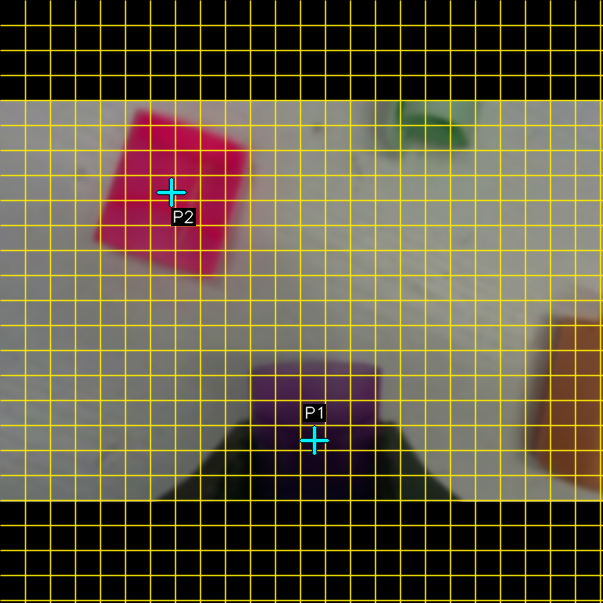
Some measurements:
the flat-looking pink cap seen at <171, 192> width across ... 26mm.
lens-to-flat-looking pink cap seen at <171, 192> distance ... 133mm.
